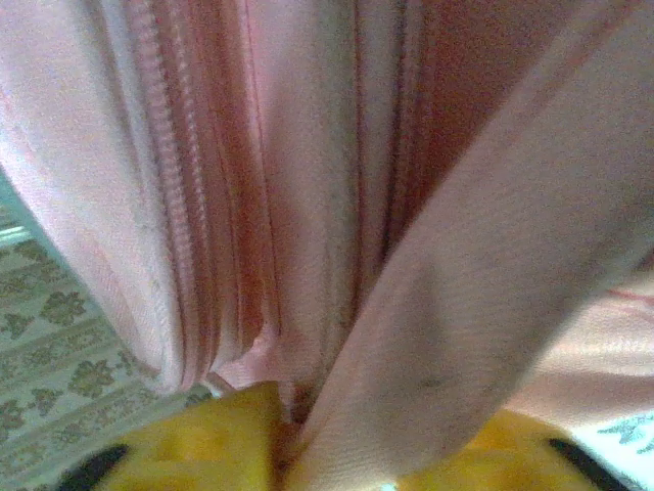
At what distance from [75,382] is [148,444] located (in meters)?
0.768

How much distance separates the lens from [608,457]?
0.166 m

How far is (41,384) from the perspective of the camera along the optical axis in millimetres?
660

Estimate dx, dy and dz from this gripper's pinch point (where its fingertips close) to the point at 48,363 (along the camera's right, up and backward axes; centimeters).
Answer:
(-48.5, -16.8, -58.4)

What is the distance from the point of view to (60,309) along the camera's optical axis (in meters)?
0.722

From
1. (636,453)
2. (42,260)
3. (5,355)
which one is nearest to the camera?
(636,453)

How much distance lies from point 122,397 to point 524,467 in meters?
0.789

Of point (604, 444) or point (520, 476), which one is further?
point (604, 444)

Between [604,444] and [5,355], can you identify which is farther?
[5,355]

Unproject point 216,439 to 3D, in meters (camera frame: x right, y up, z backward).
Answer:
(-0.020, -0.035, -0.071)

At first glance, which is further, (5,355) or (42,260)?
(42,260)

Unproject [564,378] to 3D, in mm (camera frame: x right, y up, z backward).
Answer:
(97, -55, -164)

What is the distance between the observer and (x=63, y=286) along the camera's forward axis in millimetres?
741

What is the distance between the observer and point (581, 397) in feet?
0.529

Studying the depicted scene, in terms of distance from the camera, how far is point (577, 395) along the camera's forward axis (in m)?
0.162

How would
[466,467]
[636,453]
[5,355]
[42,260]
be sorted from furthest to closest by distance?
[42,260] → [5,355] → [636,453] → [466,467]

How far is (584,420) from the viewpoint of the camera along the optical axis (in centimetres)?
16.2

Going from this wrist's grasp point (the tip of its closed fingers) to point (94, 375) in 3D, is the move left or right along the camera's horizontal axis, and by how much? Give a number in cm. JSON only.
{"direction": "left", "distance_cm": 41.7}

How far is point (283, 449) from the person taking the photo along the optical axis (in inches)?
3.01

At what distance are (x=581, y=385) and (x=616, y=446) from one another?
1.16 inches

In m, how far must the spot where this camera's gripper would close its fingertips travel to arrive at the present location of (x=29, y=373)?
0.780

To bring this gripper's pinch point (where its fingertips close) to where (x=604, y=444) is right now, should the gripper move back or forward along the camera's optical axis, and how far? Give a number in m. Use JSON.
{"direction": "forward", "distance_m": 0.072}

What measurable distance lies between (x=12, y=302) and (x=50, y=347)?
0.106 m

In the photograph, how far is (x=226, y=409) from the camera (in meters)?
0.075

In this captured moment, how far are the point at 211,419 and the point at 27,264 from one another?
2.804ft

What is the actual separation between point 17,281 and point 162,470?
2.790ft

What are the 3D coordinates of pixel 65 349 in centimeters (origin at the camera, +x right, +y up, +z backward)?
(-46.6, -18.4, -69.7)
